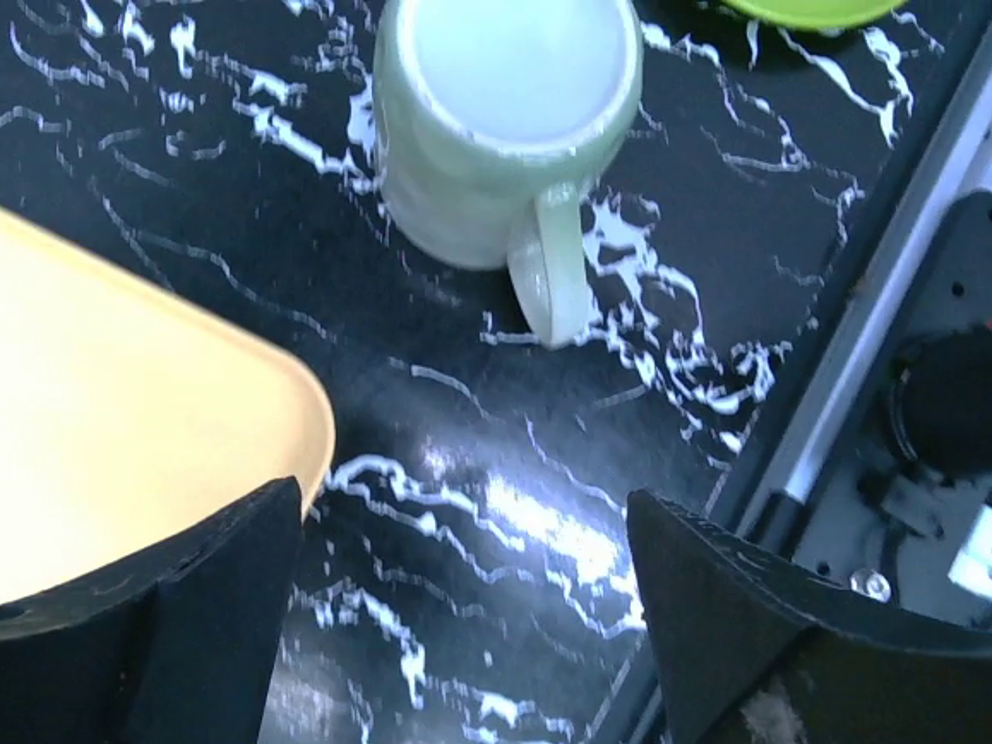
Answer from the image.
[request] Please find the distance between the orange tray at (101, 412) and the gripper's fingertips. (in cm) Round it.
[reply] roughly 17 cm
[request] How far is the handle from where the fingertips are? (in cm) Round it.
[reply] roughly 10 cm
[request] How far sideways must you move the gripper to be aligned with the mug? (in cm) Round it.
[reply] right 1 cm
